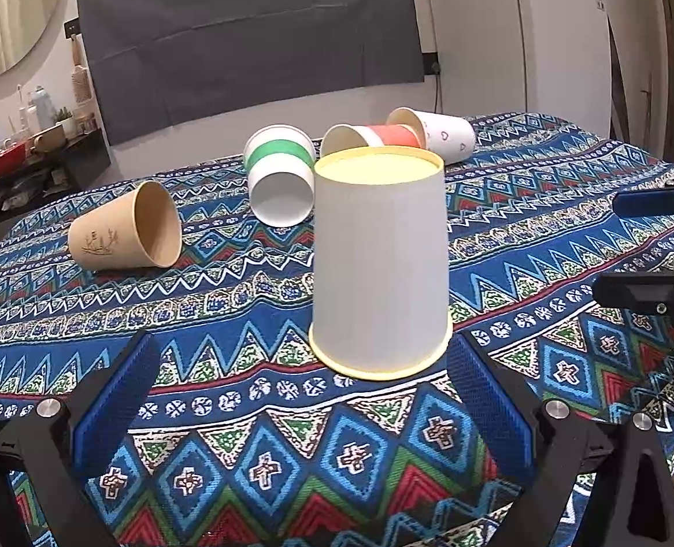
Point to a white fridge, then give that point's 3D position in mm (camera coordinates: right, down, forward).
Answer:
[540,30], at (577, -627, 680)

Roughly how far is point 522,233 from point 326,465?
221mm

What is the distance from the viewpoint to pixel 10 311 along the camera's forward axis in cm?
21.9

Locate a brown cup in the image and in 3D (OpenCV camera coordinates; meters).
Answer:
(123, 233), at (-0.152, -0.026, 0.221)

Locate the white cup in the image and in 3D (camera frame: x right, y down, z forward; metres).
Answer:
[380, 261], at (0.016, -0.004, 0.133)

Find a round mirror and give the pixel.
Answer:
[4, 2]

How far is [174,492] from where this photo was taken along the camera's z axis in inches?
4.47

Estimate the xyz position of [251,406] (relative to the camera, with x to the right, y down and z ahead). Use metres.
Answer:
(-0.037, 0.061, 0.152)

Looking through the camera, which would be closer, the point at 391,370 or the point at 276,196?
the point at 391,370

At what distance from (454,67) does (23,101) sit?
5.027ft

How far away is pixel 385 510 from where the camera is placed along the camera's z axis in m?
0.107

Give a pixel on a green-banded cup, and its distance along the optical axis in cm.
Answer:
(278, 180), 27.3 cm

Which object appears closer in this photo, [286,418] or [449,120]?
[286,418]

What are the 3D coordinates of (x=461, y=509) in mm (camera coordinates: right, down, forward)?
(46, 85, 102)

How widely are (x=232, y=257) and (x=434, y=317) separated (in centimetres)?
16.6

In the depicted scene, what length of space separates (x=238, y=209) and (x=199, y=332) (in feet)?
0.589

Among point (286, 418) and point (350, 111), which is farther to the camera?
point (350, 111)

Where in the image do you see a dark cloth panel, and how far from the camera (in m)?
[244, 36], 0.914 m

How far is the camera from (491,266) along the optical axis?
0.728 feet

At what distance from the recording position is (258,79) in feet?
3.291

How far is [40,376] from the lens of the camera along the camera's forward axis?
160 mm

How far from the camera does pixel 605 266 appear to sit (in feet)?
0.661

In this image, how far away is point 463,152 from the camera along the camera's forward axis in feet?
1.211
